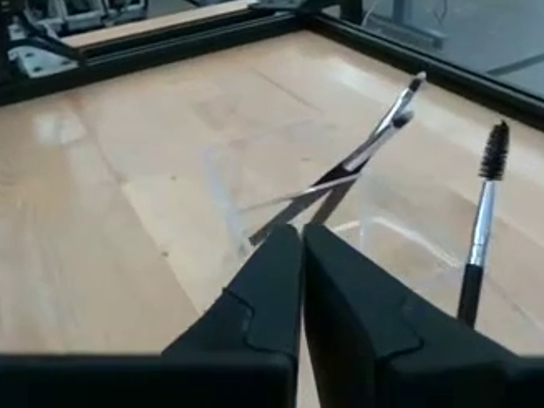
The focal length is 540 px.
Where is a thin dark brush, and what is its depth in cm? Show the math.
Location: (493, 165)
Edge pixels: (490, 180), (501, 122)
Apparent span = √((501 − 490)² + (180 − 122)²) = 59 px
Actual span ≈ 2.1 cm
Distance from the camera = focal length × actual span / apparent span = 540 × 2.1 / 59 = 19.2 cm
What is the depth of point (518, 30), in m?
2.935
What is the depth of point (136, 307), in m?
0.289
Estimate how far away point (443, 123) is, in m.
0.437
